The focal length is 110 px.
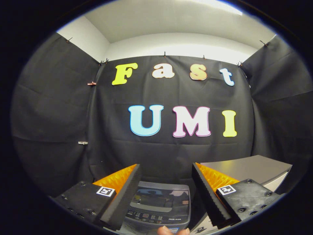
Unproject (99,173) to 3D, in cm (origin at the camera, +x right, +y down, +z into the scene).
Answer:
(-62.2, 64.9, 84.8)

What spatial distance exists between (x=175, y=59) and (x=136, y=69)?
1.616 feet

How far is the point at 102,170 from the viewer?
2.843 feet

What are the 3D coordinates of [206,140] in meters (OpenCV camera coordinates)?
(0.444, 0.239, 0.864)

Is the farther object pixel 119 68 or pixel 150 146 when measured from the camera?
pixel 119 68

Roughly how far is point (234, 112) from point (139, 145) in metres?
0.994

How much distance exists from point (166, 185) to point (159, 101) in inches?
30.93

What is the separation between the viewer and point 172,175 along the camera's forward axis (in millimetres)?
810

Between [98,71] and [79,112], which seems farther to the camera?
[98,71]

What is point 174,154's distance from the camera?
0.864 meters

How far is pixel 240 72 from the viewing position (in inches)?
37.24

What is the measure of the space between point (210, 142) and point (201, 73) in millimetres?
844

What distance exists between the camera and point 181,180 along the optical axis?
791 millimetres

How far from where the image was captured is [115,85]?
1.058m

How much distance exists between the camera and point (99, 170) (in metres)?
0.860

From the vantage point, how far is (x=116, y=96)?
102.4 centimetres
